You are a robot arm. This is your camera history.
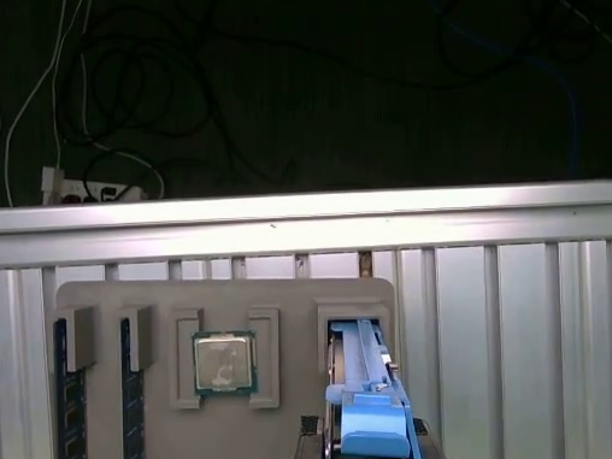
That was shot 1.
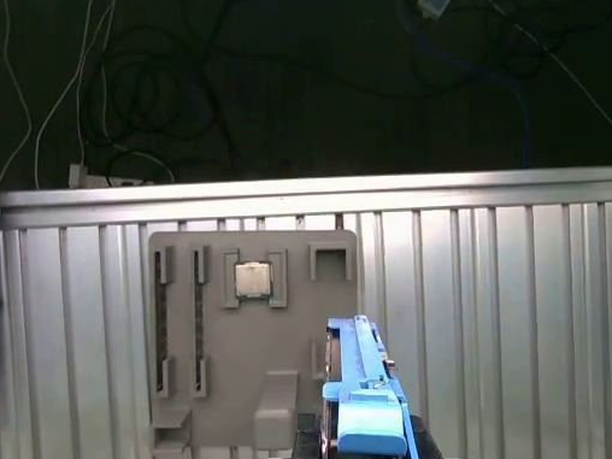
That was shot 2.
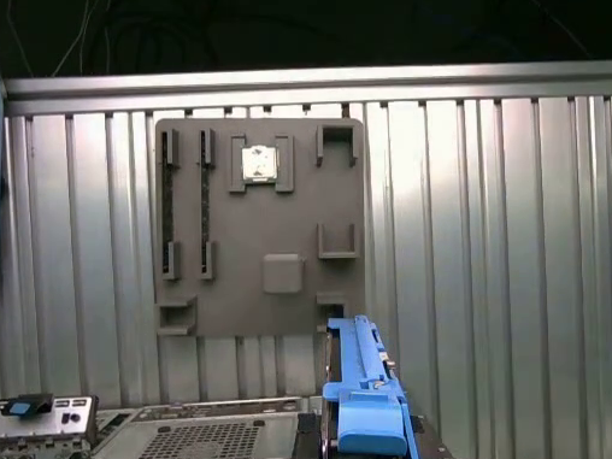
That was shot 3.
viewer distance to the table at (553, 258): 48.6 centimetres.
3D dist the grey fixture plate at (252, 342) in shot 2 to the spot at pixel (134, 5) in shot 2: 120.4 centimetres.
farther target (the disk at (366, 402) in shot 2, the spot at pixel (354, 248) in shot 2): The spot at pixel (354, 248) in shot 2.
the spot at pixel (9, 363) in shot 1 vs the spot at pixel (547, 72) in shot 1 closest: The spot at pixel (9, 363) in shot 1.
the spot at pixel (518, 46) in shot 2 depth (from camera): 132.0 centimetres.
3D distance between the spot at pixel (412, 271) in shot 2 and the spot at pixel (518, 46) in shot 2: 111.5 centimetres.
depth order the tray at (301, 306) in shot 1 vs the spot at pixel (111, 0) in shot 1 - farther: The spot at pixel (111, 0) in shot 1.
